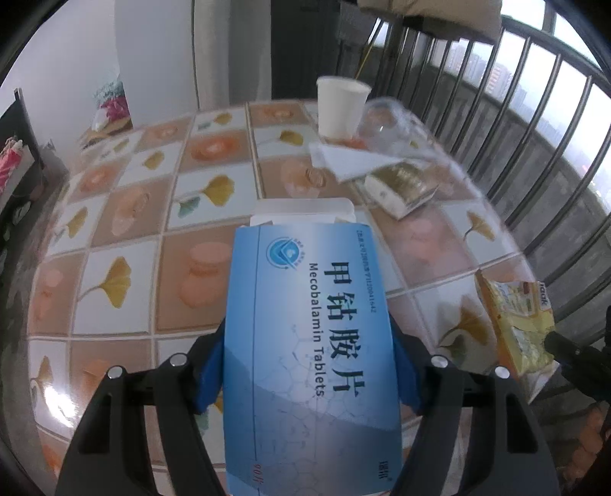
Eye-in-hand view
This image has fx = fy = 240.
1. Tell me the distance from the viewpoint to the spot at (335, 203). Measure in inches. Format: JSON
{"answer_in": 6.6}
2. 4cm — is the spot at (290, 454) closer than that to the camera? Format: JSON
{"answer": false}
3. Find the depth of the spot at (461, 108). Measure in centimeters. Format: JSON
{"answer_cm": 80.6}
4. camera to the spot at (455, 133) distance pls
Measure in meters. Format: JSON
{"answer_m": 0.914}
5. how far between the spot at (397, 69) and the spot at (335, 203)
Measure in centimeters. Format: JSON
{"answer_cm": 163.2}
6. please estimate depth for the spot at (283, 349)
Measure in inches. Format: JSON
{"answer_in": 3.5}
